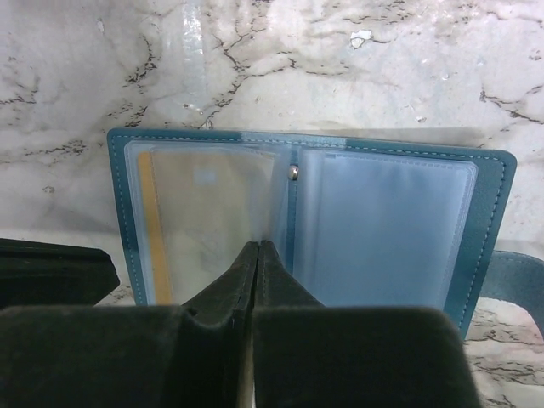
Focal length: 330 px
Along the camera's viewing axis, the pale credit card at column 204, row 212 is 14.7 centimeters out.
The image puts the spot at column 434, row 167 at a depth of 12.7 centimeters.
From the look of it, the spot at column 475, row 260 is 13.7 centimeters from the camera.
From where the picture was taken, the spot at column 369, row 215 is about 13.6 centimeters away.
